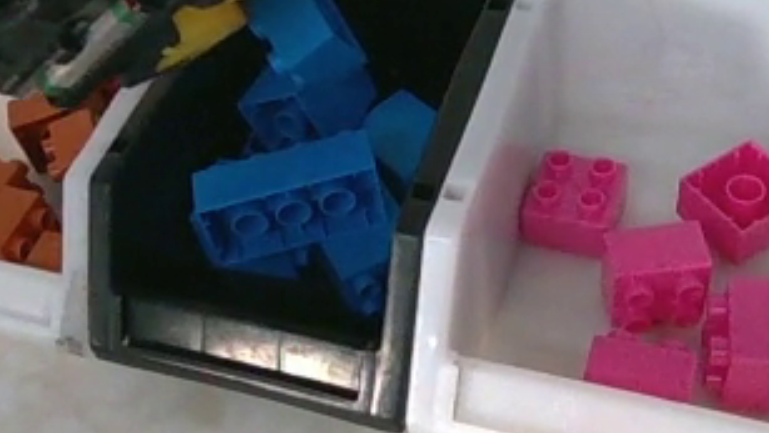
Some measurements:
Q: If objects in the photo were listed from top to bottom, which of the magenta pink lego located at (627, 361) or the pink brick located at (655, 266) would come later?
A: the magenta pink lego
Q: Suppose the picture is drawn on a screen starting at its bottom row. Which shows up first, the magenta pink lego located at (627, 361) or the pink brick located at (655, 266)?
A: the magenta pink lego
